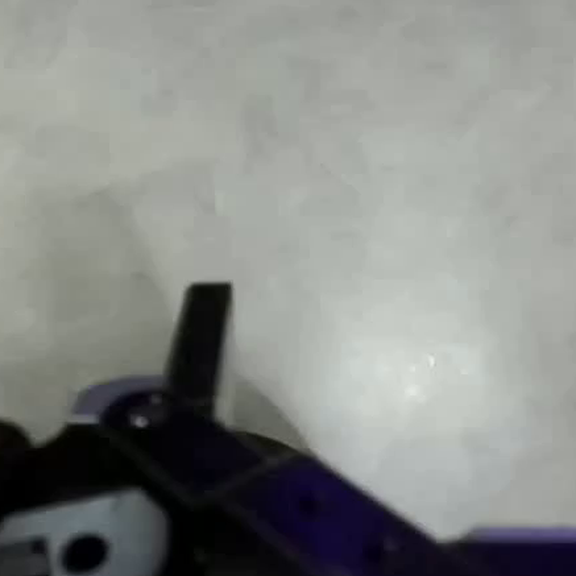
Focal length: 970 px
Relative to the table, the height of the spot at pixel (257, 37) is 0.0 centimetres.
